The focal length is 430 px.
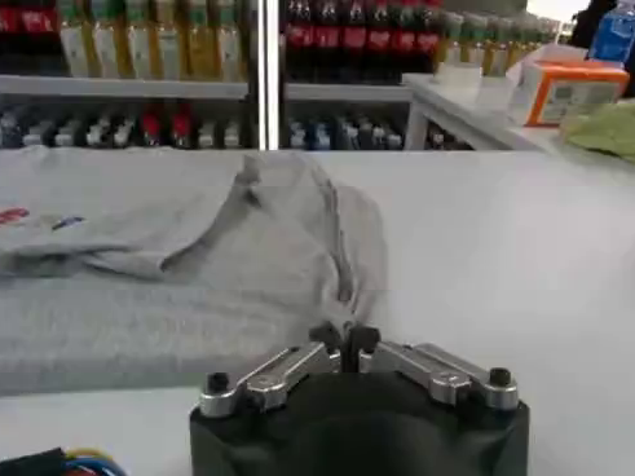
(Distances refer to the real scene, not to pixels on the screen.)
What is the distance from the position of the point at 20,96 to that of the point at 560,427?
4.550 ft

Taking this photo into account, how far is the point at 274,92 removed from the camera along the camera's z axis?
1089 mm

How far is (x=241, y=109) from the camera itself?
1256mm

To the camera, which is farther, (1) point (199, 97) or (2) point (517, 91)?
(1) point (199, 97)

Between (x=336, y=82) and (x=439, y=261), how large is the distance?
3.260 ft

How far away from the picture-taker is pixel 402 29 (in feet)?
3.867

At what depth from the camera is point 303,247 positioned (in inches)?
11.43

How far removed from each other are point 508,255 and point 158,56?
107.5 centimetres

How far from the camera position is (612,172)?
490 millimetres

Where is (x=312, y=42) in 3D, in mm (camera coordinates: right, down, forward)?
(-13, -527, 1161)

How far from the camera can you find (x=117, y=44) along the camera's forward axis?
3.550 feet

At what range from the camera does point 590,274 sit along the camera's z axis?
30.0 cm

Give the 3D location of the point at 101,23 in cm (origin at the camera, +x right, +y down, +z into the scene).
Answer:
(-52.4, -51.9, 106.2)

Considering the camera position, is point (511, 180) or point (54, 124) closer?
point (511, 180)

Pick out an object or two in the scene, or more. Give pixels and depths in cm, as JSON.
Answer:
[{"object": "T-shirt", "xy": [305, 247], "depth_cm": 29.0}]

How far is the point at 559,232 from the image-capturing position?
352 millimetres

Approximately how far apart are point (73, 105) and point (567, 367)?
1326mm

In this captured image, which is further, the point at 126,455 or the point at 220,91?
the point at 220,91
